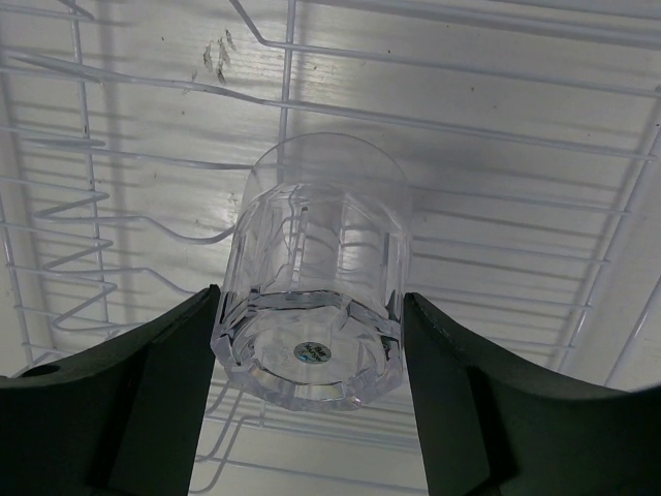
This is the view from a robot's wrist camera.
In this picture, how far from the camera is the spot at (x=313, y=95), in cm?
roughly 22 centimeters
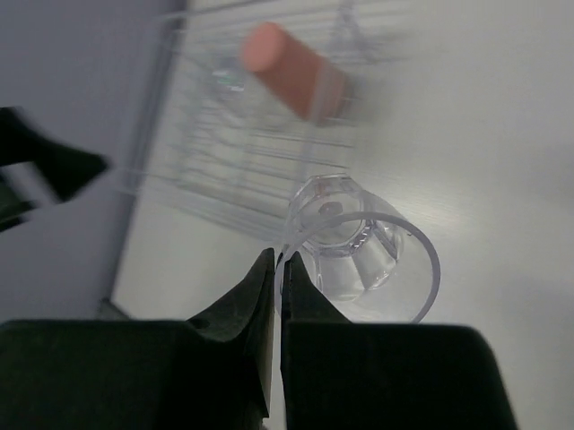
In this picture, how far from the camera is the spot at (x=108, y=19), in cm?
roughly 69 centimeters
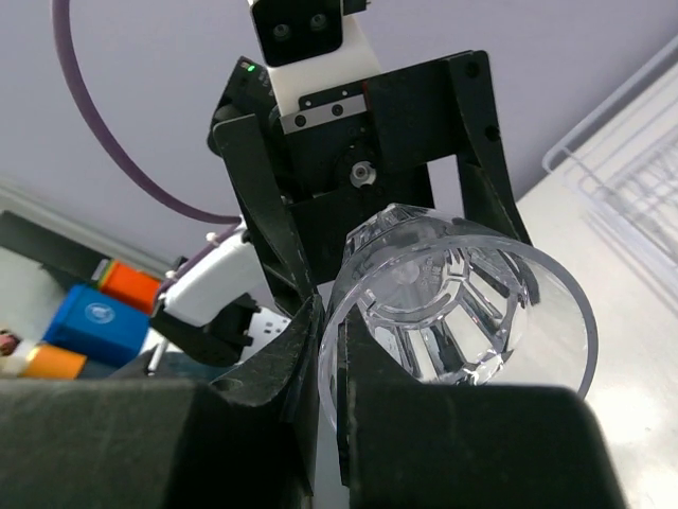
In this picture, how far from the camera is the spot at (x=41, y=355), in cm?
roughly 237 centimeters
